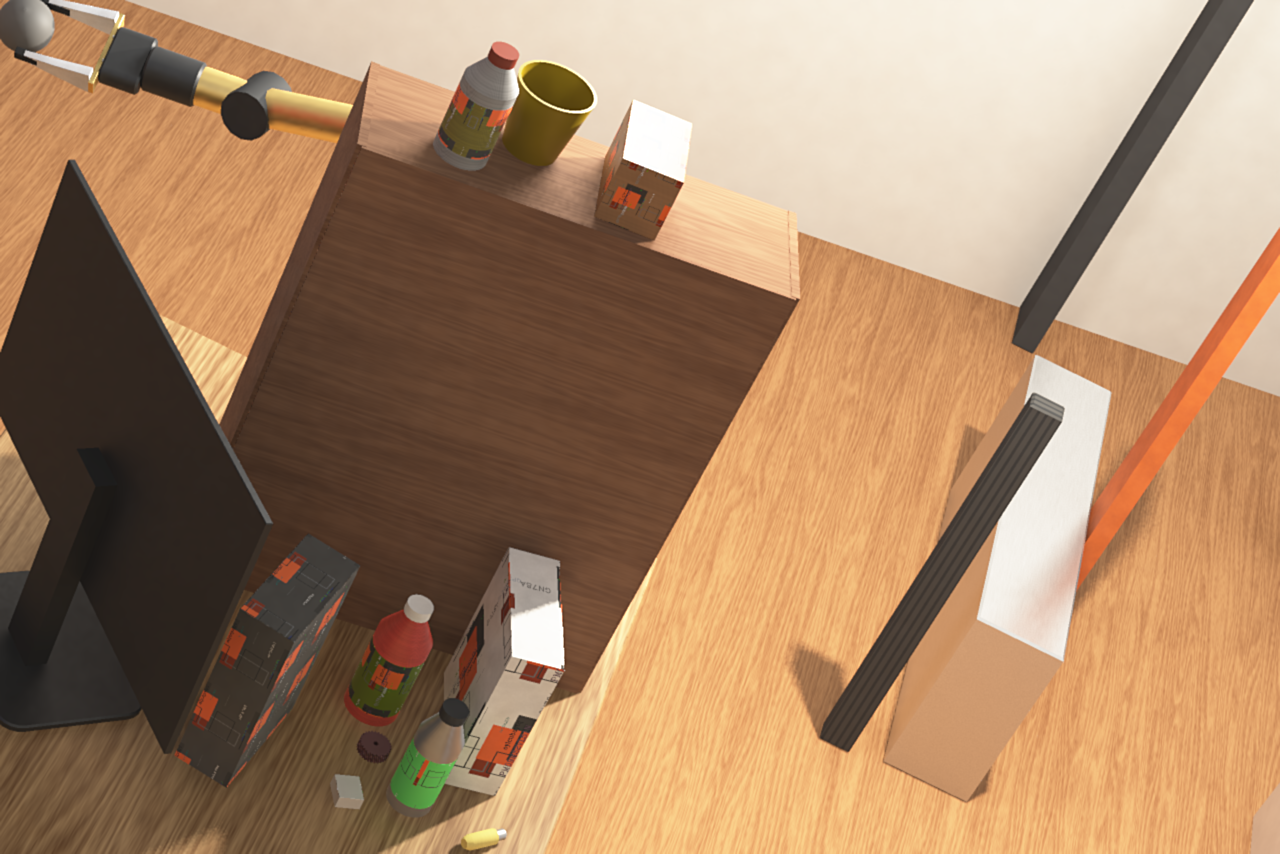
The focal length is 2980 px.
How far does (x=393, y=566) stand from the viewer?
3387mm

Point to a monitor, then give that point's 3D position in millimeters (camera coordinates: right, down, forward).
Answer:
(114, 494), at (-537, 69, 3046)

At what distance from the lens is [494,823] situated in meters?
3.294

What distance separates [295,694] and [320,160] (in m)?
2.491

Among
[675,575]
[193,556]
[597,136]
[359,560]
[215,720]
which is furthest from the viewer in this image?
[597,136]

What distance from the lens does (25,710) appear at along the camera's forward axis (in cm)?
313.1

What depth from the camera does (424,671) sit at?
11.257 ft

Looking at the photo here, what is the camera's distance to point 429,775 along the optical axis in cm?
321.0

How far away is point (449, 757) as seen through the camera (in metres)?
3.197

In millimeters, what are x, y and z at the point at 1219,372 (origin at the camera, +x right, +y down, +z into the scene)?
(938, -88, 4827)

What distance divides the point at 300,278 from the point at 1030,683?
2012 millimetres

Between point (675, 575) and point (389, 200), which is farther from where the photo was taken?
point (675, 575)

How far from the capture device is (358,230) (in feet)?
10.170

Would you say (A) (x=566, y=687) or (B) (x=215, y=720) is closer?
(B) (x=215, y=720)

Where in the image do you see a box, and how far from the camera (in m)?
[506, 667], 3.197 m

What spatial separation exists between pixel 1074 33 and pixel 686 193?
2.756 metres

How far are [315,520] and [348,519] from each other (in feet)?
0.122

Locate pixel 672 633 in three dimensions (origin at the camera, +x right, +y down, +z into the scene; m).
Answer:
(0.054, 0.346, 4.992)

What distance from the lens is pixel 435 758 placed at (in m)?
3.194
